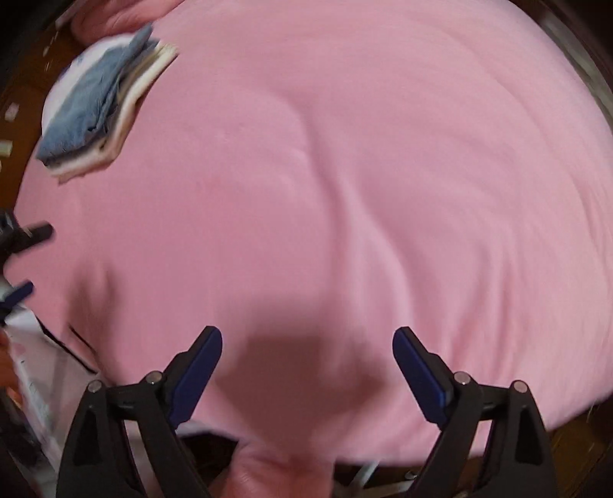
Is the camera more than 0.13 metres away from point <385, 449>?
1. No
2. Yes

2.

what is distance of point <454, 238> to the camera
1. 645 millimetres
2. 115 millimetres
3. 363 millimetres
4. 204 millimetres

4.

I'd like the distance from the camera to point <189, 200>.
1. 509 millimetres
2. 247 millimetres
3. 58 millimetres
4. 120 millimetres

2.

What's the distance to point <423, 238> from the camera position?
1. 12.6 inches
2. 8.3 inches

2.

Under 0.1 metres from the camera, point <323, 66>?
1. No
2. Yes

1.

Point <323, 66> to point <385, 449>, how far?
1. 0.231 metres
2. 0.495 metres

2.

